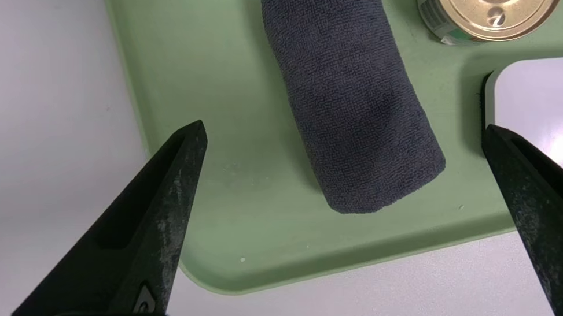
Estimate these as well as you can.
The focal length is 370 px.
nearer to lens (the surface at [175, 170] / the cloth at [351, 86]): The surface at [175, 170].
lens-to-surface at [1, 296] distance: 23.6 cm.
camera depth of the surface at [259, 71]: 21.2 cm.
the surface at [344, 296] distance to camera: 22.7 cm.
